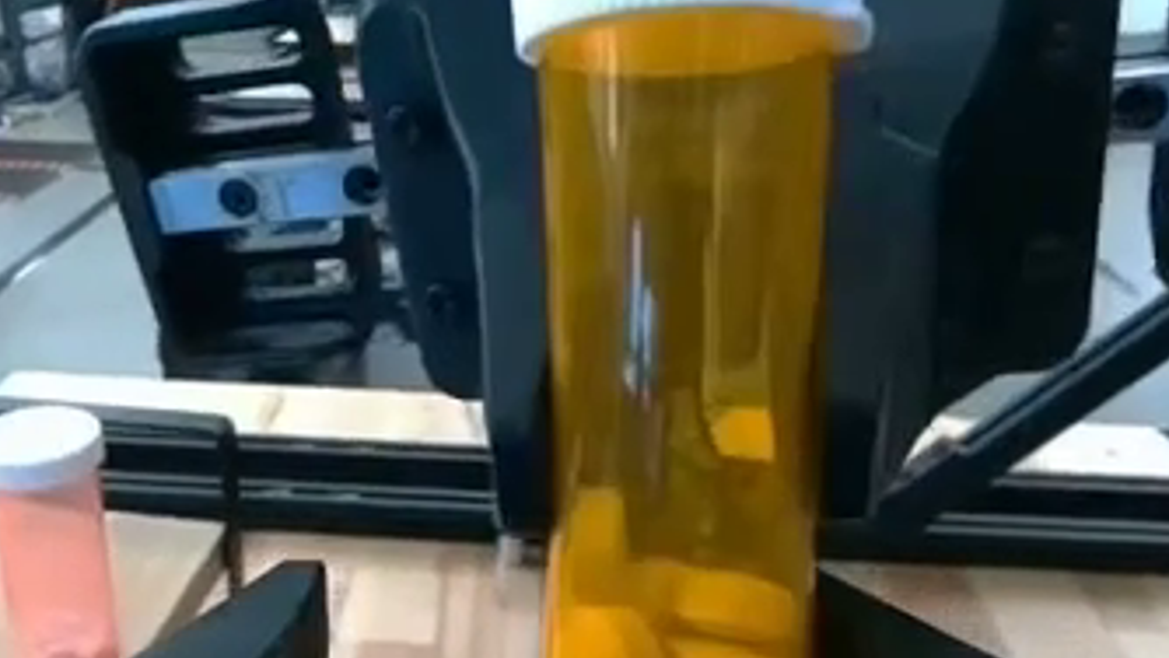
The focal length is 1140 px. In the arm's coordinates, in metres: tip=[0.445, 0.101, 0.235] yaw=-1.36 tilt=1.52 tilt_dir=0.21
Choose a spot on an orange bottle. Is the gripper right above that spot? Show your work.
Orange bottle: pixel (684, 348)
Spot straight below the gripper: (567, 620)
Gap right in the picture ≈ 0.007 m
Gap up in the picture ≈ -0.011 m, after correcting for the viewing angle (in raw pixels, the point is above the landing spot)
Picture right, in the arm's axes = (cos(yaw), sin(yaw)) = (cos(-1.36), sin(-1.36)) = (0.209, -0.978)
Picture up, in the arm's axes = (-sin(yaw), cos(yaw)) = (0.978, 0.209)
Move = gap right × picture right + gap up × picture up = 0.007 × (0.209, -0.978) + (-0.011) × (0.978, 0.209) = (-0.009, -0.009) m
Target = tip + move = (0.445, 0.101) + (-0.009, -0.009) = (0.436, 0.092) m
Length of the move = √((-0.009)² + (-0.009)²) = 0.013 m
Lined up (within 0.02 m)? 0.013 < 0.02, so yes
